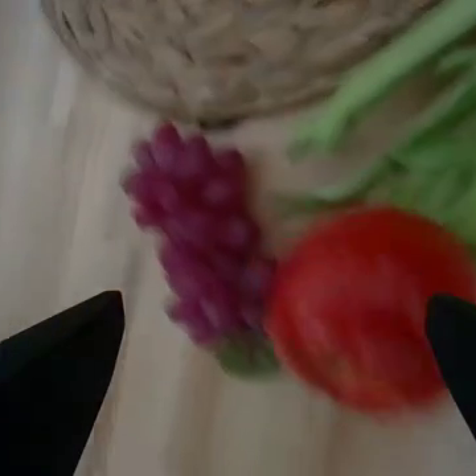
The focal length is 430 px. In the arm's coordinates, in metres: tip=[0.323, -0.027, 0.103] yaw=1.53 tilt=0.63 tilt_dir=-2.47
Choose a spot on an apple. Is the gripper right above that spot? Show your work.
Apple: pixel (374, 307)
Spot straight below the gripper: (324, 311)
Error right in the image ≈ 0.016 m
Error up in the image ≈ 0.002 m
Image right, in the arm's axes = (cos(yaw), sin(yaw)) = (cos(1.53), sin(1.53)) = (0.041, 0.999)
Image up, in the arm's axes = (-sin(yaw), cos(yaw)) = (-0.999, 0.041)
Move = error right × image right + error up × image up = 0.016 × (0.041, 0.999) + 0.002 × (-0.999, 0.041) = (-0.001, 0.016) m
Target = tip + move = (0.323, -0.027) + (-0.001, 0.016) = (0.322, -0.011) m
Distance to move = √((-0.001)² + 0.016²) = 0.016 m
Lined up (within 0.02 m)? 0.016 < 0.02, so yes
